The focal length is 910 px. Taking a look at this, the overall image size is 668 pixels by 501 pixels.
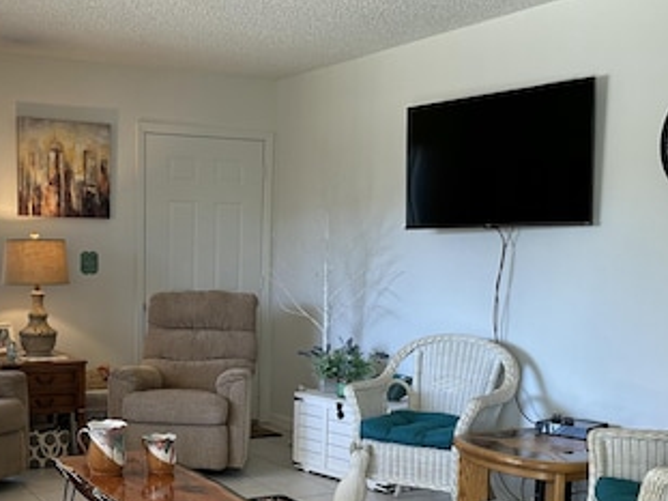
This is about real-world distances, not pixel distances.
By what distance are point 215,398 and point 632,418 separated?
2158 mm

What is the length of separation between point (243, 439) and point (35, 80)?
8.77 ft

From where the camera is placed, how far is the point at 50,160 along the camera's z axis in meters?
5.81

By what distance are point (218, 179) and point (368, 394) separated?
2300 millimetres

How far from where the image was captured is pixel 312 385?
622 cm

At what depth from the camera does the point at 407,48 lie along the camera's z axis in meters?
5.57

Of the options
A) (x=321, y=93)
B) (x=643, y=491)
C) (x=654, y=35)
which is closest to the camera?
(x=643, y=491)

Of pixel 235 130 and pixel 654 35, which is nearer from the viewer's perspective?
pixel 654 35

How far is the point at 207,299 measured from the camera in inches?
224

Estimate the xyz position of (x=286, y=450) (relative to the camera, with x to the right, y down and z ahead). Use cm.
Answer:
(-31, 131, 588)

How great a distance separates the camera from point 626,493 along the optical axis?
3378 mm

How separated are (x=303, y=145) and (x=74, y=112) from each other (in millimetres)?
1586

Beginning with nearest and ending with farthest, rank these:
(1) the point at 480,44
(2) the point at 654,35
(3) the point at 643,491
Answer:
(3) the point at 643,491 < (2) the point at 654,35 < (1) the point at 480,44

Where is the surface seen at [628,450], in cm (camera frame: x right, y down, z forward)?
(111, 77, 360)

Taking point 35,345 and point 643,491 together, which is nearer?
point 643,491

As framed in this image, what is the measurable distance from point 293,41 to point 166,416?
2300mm

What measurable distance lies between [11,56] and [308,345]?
2722mm

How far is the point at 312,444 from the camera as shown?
5222 millimetres

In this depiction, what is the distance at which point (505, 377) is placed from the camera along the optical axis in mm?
4660

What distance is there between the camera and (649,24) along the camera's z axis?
14.0ft

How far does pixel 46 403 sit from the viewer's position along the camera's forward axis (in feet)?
16.8

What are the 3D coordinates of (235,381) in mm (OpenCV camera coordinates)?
(-559, 741, 5088)

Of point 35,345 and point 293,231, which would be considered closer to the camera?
point 35,345
